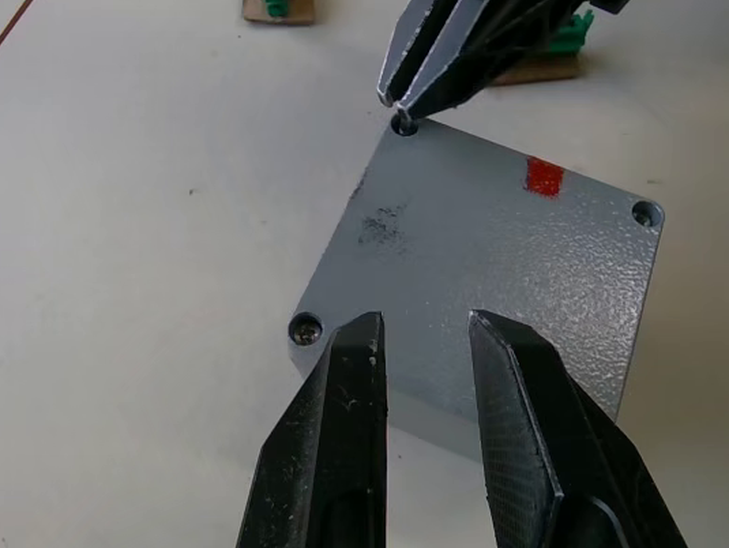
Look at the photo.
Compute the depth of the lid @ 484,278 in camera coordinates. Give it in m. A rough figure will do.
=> The camera is 0.13 metres from the lid @ 484,278.
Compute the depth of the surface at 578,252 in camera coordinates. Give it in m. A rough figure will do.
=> The camera is 0.13 metres from the surface at 578,252.
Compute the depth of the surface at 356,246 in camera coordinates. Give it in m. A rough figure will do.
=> The camera is 0.13 metres from the surface at 356,246.
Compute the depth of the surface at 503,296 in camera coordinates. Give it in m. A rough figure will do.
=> The camera is 0.13 metres from the surface at 503,296.
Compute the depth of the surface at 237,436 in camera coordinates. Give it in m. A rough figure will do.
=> The camera is 0.17 metres from the surface at 237,436.
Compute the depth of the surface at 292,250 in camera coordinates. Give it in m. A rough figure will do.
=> The camera is 0.19 metres from the surface at 292,250.
